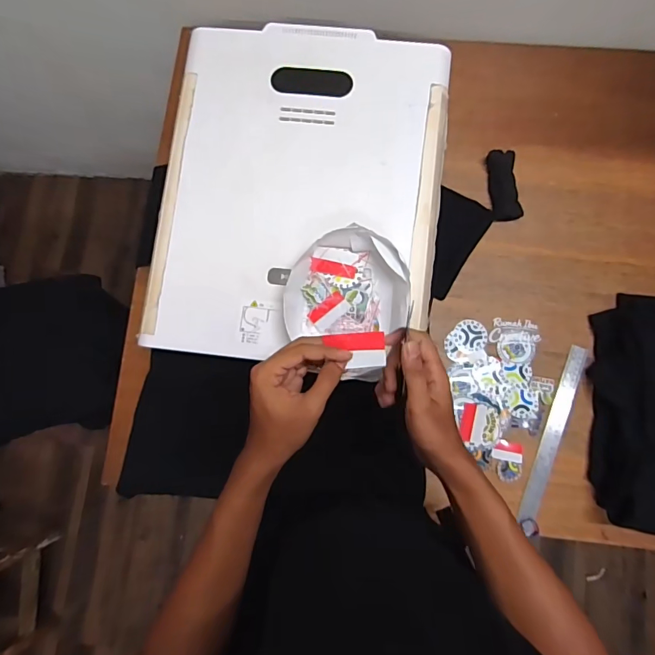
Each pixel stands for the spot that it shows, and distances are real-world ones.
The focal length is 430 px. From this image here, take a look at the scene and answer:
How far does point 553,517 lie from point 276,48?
2.829ft

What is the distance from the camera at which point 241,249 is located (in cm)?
62.1

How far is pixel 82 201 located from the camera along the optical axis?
1.72 m

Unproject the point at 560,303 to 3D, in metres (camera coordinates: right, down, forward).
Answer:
(0.408, -0.041, 0.752)

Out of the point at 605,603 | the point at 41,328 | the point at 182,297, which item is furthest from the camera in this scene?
the point at 605,603

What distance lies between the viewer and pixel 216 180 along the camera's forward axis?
63.7 cm

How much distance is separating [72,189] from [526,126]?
164.9 centimetres

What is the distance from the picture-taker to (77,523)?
149.7 centimetres

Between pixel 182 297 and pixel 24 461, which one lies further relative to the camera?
pixel 24 461

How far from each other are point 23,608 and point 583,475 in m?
1.59

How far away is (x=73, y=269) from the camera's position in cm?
171.7

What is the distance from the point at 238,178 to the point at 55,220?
1419mm

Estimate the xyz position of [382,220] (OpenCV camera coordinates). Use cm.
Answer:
(7.8, -15.3, 61.2)

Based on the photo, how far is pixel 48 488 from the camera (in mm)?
1476

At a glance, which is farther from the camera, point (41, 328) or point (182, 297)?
point (41, 328)

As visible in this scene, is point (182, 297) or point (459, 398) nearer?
point (182, 297)

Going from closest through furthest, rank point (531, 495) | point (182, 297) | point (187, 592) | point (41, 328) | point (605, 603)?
1. point (187, 592)
2. point (182, 297)
3. point (531, 495)
4. point (41, 328)
5. point (605, 603)

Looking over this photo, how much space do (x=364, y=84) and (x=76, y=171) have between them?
1.61 meters

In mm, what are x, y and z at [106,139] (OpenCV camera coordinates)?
(-902, -765, 1754)

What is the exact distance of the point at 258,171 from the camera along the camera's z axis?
0.64 metres

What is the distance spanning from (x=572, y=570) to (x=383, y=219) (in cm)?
145.5

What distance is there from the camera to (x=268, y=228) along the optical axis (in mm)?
628

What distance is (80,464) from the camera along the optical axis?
1505mm
